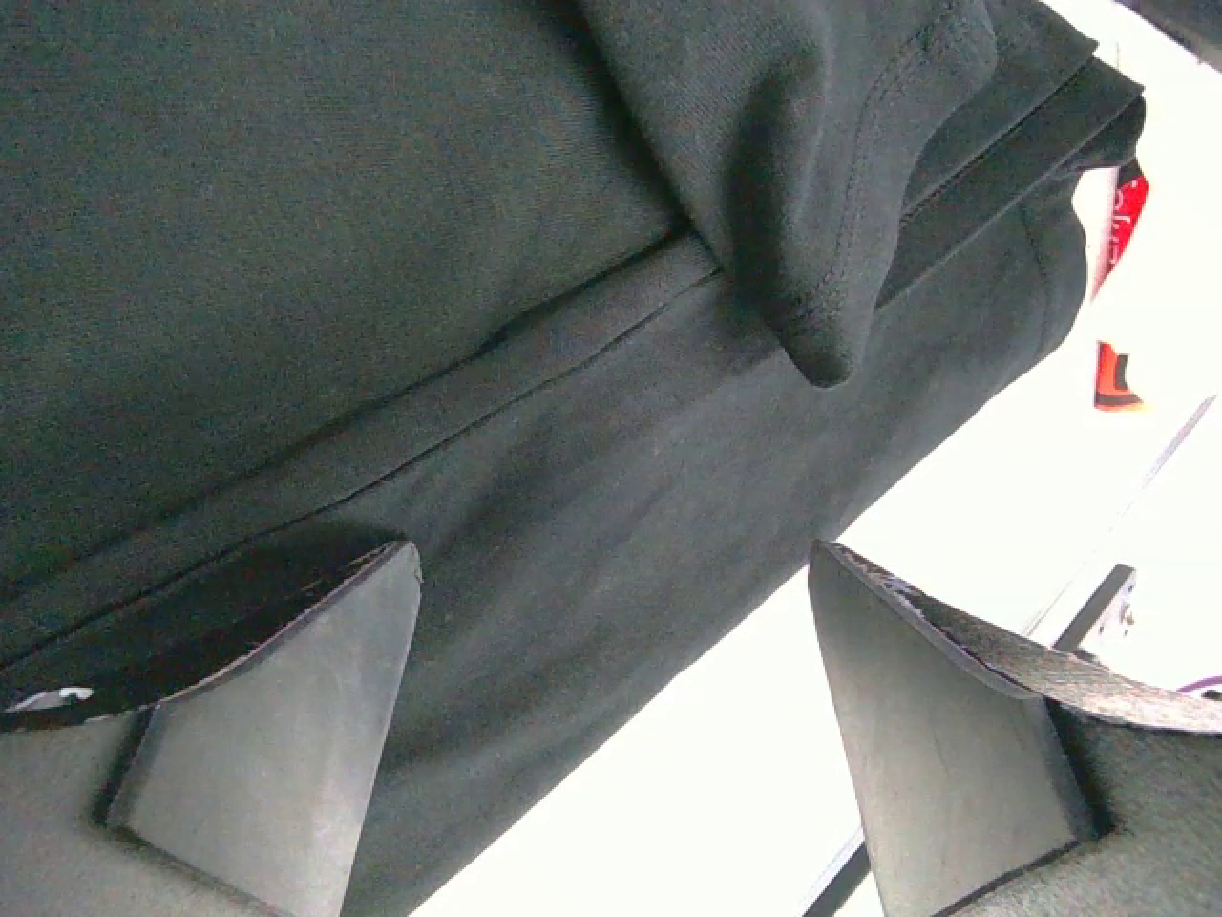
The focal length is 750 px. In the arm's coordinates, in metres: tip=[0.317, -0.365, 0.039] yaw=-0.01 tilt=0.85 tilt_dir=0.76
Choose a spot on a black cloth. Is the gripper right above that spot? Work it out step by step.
Black cloth: at (447, 276)
Going straight down, the gripper lands at: (550, 526)
Error right in the picture ≈ -0.022 m
Error up in the picture ≈ 0.054 m
Picture right, in the arm's axes = (cos(yaw), sin(yaw)) = (cos(-0.01), sin(-0.01)) = (1.000, -0.010)
Picture up, in the arm's axes = (-sin(yaw), cos(yaw)) = (0.010, 1.000)
Move = error right · picture right + error up · picture up = -0.022 · (1.000, -0.010) + 0.054 · (0.010, 1.000) = (-0.021, 0.054) m
Goal = tip + move = (0.317, -0.365) + (-0.021, 0.054) = (0.296, -0.311) m
Length of the move = √((-0.021)² + 0.054²) = 0.058 m
Lined up (within 0.02 m)? 0.058 ≥ 0.02, so no
